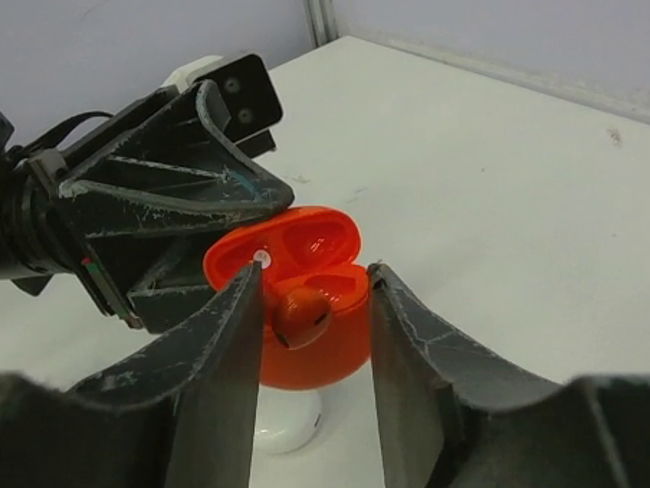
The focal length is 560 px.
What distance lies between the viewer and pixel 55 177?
0.646ft

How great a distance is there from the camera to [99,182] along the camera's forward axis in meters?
0.196

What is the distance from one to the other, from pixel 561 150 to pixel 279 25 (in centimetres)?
47.8

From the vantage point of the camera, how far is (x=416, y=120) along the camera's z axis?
594mm

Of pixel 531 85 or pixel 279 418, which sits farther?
pixel 531 85

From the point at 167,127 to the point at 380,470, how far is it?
21.4 centimetres

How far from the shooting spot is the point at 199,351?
0.088 metres

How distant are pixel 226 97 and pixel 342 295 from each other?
17.3 cm

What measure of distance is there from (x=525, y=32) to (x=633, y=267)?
0.969ft

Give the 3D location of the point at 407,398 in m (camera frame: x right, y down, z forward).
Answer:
(0.013, 0.024, 0.088)

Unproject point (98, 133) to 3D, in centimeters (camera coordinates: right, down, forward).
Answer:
(-9.1, -4.5, 22.4)

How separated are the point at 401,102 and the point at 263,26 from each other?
0.289 m

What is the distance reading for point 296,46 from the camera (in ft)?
2.762

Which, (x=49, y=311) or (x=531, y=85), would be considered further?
(x=531, y=85)

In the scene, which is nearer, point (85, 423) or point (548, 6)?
point (85, 423)

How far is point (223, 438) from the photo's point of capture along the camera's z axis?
3.41 inches

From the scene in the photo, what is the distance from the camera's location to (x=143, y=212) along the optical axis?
7.15 inches

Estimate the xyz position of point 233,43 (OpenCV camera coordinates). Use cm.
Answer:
(-13.0, -28.4, 78.0)

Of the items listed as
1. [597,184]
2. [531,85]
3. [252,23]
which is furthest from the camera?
[252,23]

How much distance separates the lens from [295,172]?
22.12 inches

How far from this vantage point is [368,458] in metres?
0.320

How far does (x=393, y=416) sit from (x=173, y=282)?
11.8 centimetres

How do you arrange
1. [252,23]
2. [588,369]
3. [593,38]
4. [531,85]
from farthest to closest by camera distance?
[252,23] → [531,85] → [593,38] → [588,369]
